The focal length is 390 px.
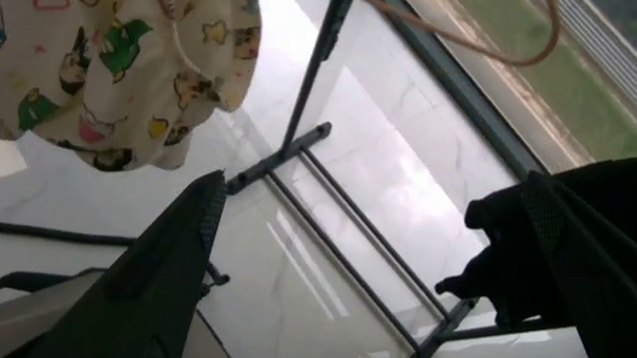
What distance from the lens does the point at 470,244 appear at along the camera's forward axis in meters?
1.021

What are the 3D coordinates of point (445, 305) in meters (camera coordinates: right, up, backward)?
(0.313, -0.311, -0.935)

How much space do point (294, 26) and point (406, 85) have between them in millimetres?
385

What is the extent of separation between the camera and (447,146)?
113.6 centimetres

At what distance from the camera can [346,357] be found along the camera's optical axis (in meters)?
0.869

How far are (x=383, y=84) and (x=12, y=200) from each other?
0.971 meters

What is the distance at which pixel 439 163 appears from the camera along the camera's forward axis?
110.6cm

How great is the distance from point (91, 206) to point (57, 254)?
0.120 m

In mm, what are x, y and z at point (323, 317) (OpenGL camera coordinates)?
(12, -321, -900)

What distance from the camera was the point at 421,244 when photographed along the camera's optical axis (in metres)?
0.994

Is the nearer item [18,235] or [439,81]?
[18,235]

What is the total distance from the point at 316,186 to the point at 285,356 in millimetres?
412

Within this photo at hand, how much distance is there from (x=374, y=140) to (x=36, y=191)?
0.813 meters

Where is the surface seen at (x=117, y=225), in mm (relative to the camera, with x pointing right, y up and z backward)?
(-449, -105, -899)

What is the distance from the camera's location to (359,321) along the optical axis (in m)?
0.909

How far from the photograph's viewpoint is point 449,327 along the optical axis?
0.905 meters

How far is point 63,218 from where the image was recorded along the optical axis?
2.891ft

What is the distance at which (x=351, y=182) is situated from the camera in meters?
1.033

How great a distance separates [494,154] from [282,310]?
0.772m
